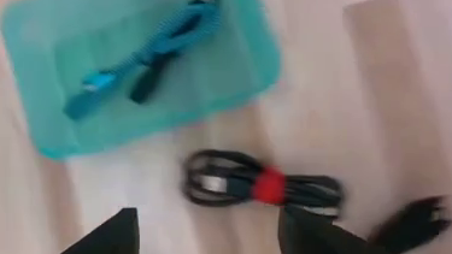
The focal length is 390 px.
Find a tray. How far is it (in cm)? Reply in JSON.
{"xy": [43, 134], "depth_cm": 35.0}
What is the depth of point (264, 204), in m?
0.324
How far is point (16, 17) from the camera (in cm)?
36.0
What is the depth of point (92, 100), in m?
0.344
